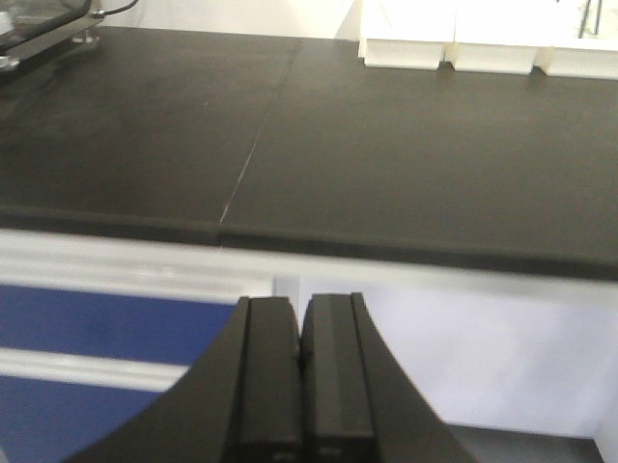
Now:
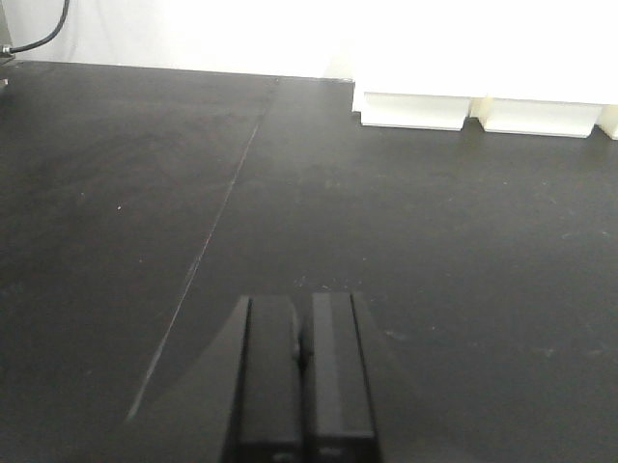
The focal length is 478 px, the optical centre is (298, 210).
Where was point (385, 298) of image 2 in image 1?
[376, 140]
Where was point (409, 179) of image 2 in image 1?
[397, 93]
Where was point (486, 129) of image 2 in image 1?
[455, 69]
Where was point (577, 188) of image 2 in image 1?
[511, 99]
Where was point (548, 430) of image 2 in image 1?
[459, 183]
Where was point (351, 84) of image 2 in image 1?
[357, 42]
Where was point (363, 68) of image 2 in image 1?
[366, 22]
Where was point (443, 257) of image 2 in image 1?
[414, 126]
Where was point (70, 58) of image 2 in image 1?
[139, 25]
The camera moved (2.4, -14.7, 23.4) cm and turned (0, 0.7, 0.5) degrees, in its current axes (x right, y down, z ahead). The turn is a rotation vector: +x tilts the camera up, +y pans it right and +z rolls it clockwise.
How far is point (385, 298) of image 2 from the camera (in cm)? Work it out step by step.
In image 1: (376, 140)
Lens distortion: small
Corrected for the turn = (376, 140) rotated by (0, -0.7, -0.5) degrees = (369, 139)
Disparity in y = 139 - 298 = -159 px
Pixels from centre = 139 - 210 = -71 px
Depth = (focal length * move down - pixels from centre * move ahead) / disparity = (478 * (-14.7) - (-71) * 23.4) / (-159) = (-7026.6 - (-1661.4)) / (-159) = -5365.2 / (-159) = 33.7 cm
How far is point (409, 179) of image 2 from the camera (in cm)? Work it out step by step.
In image 1: (397, 93)
Lens distortion: small
Corrected for the turn = (397, 93) rotated by (0, -0.7, -0.5) degrees = (390, 92)
Disparity in y = 92 - 179 = -87 px
Pixels from centre = 92 - 210 = -118 px
Depth = (focal length * move down - pixels from centre * move ahead) / disparity = (478 * (-14.7) - (-118) * 23.4) / (-87) = (-7026.6 - (-2761.2)) / (-87) = -4265.4 / (-87) = 49.0 cm
